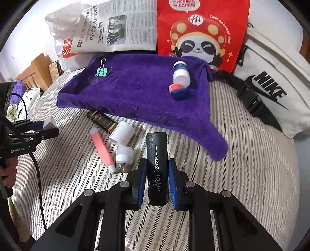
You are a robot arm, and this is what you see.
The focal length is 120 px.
Find the depth of the purple towel at (140, 92).
Answer:
About 23.8 cm.
What's the camera depth reading for the black Horizon case at (157, 170)?
Answer:
It's roughly 10.8 cm from the lens.
farther from camera: the point at (243, 90) or the striped bedspread at (252, 173)?
Answer:
Farther: the point at (243, 90)
Could you estimate how far the point at (90, 106) is from the camera?
Answer:
Somewhere near 20.6 cm.
what is distance between the purple towel at (140, 92) and the black Horizon case at (157, 170)
Answer:
It comes to 17.9 cm.
